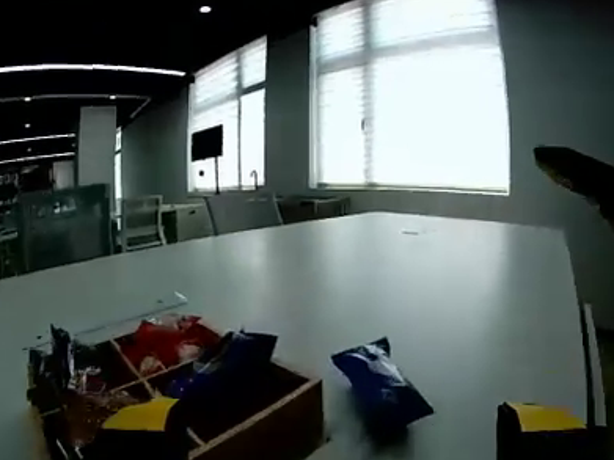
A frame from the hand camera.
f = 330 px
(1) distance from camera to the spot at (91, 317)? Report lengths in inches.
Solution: It's roughly 17.4 inches from the lens.
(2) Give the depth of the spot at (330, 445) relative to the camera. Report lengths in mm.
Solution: That's 207 millimeters.
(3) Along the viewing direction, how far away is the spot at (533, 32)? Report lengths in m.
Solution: I'd estimate 1.557 meters.
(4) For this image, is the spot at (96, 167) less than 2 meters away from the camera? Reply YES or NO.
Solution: NO.
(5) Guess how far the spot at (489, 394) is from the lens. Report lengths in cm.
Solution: Approximately 24.2 centimeters.
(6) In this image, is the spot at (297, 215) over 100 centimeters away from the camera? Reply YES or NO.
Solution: YES.
